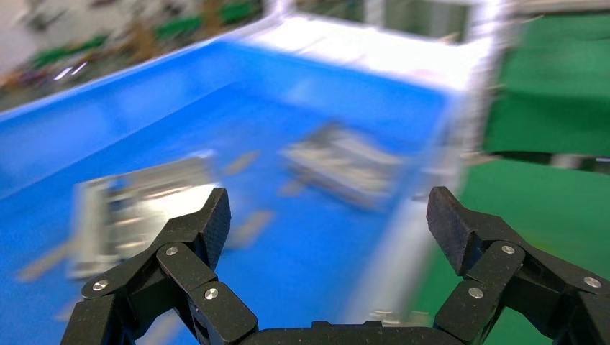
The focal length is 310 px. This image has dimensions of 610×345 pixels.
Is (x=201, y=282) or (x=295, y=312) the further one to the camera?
(x=295, y=312)

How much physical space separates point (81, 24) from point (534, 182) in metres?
2.853

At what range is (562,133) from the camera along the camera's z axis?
987 mm

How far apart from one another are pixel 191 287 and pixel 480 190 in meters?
0.699

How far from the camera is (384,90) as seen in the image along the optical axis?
38.7 cm

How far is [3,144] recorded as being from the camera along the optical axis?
0.316 metres

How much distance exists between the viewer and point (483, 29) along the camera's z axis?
54.7cm

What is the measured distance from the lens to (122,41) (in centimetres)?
240.1

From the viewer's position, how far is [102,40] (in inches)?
91.75

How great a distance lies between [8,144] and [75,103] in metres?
0.075

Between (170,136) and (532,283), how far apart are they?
419mm

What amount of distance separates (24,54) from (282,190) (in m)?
2.733

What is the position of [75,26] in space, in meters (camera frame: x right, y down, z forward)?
(-1.647, -1.078, 2.220)

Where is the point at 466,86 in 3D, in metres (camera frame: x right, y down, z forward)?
(0.234, -0.131, 0.454)

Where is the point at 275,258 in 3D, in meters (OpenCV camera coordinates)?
(-0.026, 0.072, 0.273)

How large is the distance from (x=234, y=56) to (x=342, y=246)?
0.368 meters

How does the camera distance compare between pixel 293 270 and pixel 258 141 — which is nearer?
pixel 293 270

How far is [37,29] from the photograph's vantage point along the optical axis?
211.9 centimetres

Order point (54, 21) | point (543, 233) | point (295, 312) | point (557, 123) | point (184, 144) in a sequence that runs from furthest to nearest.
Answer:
1. point (54, 21)
2. point (557, 123)
3. point (543, 233)
4. point (184, 144)
5. point (295, 312)

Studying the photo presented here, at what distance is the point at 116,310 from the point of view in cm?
8.9

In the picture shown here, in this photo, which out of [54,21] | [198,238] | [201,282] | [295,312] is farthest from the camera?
[54,21]

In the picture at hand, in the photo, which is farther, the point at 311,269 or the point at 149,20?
the point at 149,20

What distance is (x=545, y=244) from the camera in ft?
1.748
